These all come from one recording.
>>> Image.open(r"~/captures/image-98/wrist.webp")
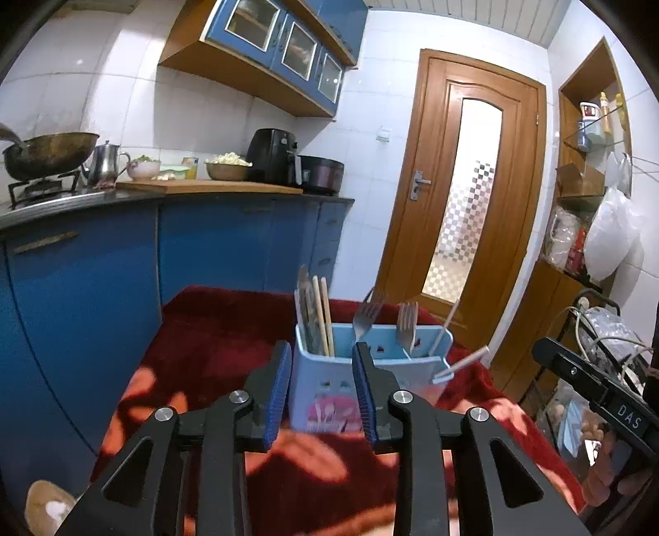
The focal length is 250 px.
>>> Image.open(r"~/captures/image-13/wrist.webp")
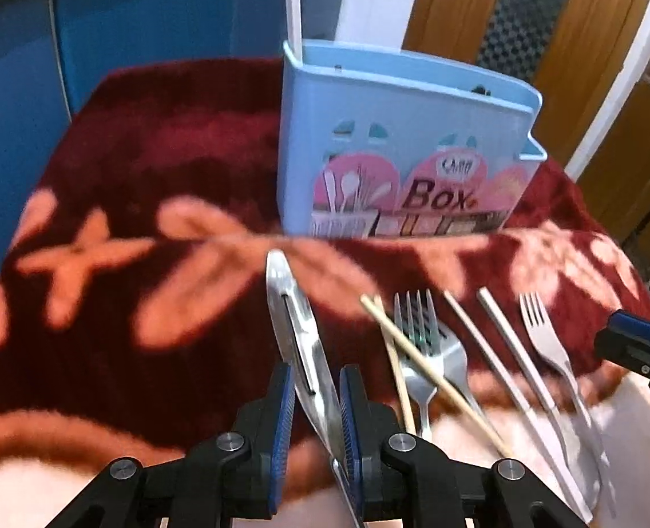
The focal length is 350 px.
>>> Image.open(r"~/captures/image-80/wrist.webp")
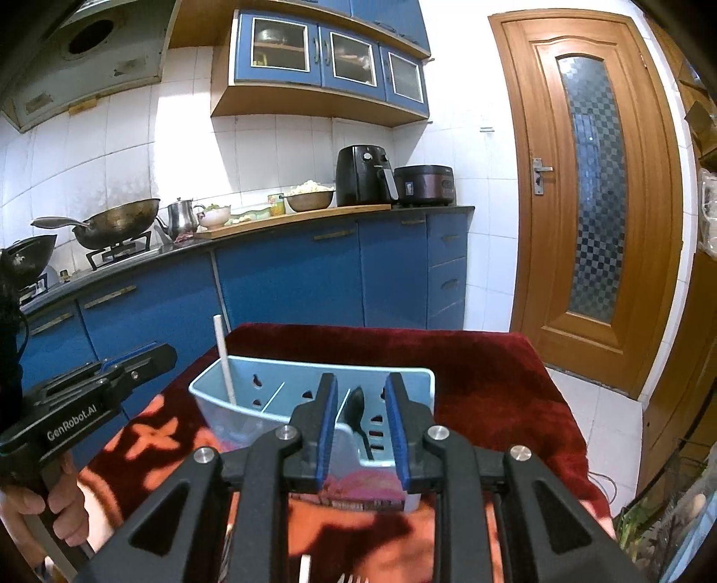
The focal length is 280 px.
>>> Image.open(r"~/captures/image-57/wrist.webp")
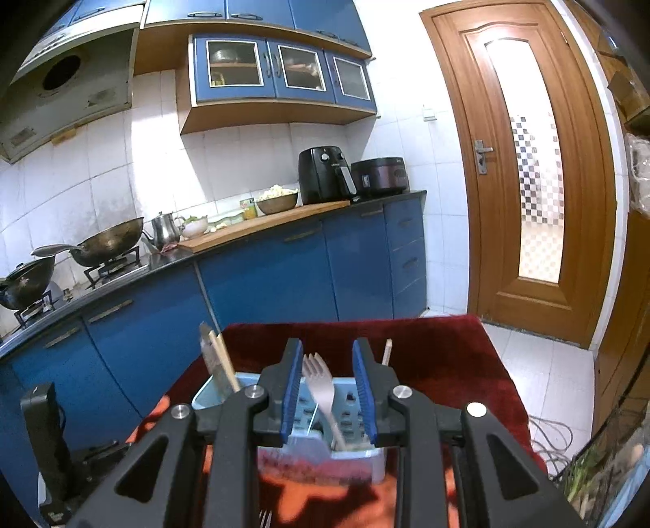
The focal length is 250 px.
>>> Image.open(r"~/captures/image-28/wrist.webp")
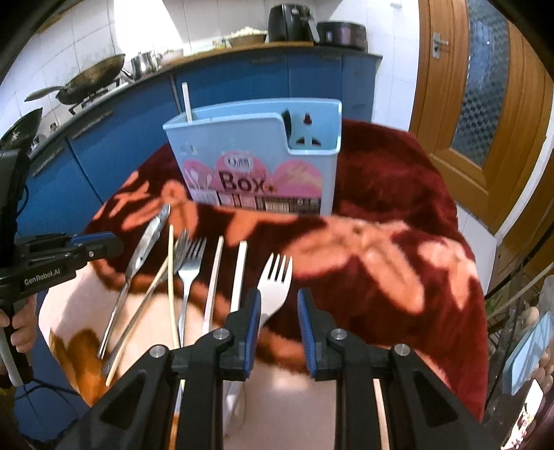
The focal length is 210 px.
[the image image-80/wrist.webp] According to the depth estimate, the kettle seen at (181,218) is 0.817 m from the camera.
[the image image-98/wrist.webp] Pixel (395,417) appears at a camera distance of 0.071 m.
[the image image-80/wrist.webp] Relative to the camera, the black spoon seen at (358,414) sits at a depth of 0.207 m.
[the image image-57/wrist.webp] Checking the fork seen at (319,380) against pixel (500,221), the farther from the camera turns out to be pixel (500,221).
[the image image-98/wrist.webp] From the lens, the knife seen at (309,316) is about 0.256 m away.
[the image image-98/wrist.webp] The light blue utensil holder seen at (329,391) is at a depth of 0.228 m.
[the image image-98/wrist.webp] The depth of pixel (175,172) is 0.811 m.
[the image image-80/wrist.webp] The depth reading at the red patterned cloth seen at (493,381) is 0.321 m.
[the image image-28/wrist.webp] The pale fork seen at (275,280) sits 0.176 m from the camera.
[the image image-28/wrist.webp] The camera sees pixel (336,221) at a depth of 0.216 m.
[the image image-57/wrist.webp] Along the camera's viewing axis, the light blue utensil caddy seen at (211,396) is 0.239 m out.
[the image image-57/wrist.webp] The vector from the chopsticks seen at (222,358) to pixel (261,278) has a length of 0.537 m.
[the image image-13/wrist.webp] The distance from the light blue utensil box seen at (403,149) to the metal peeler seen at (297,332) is 0.113 m.
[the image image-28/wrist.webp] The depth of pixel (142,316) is 0.165 m.
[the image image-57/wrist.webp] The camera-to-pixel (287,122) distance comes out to 1.202 m.
